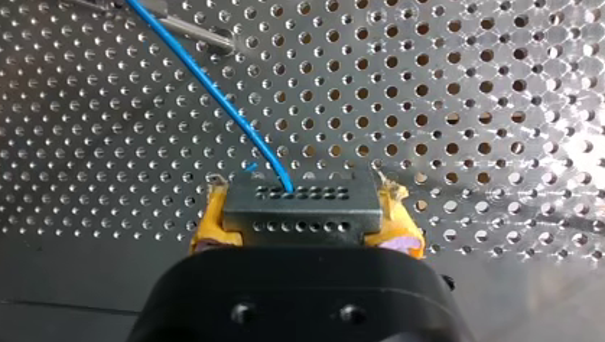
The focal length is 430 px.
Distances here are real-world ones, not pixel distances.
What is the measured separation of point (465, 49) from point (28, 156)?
0.368 metres

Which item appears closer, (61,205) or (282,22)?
(282,22)

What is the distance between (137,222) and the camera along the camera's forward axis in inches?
14.33

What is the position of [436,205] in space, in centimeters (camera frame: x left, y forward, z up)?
(-9.4, 30.2, -2.4)

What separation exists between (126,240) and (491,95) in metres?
0.306

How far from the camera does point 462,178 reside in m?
0.296

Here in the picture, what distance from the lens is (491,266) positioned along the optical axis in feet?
0.982

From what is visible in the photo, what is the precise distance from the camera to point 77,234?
38.3 cm

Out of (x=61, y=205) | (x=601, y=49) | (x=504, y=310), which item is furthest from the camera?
(x=61, y=205)

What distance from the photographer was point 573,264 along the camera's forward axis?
286mm

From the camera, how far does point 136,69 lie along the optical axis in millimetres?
344

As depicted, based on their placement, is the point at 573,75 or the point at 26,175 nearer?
the point at 573,75

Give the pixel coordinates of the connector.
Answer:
[303, 204]

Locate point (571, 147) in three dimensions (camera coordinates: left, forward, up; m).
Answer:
(-0.171, 0.278, 0.015)

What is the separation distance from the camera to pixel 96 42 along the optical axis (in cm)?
35.0

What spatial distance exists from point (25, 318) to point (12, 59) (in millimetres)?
239

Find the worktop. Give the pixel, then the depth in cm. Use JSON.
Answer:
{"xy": [464, 106], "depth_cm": 29.0}

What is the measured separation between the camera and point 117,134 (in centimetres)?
35.7

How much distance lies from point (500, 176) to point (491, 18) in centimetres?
10.3
